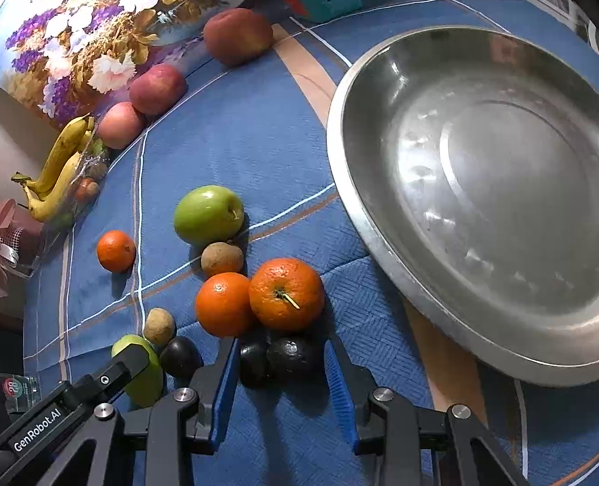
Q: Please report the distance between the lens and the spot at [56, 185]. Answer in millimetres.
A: 271
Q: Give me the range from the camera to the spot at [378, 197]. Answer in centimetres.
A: 12.6
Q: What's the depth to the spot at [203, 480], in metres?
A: 0.120
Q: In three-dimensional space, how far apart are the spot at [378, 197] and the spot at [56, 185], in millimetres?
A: 425
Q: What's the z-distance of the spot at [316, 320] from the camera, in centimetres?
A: 13.5
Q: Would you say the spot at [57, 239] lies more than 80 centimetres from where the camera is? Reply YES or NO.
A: NO.
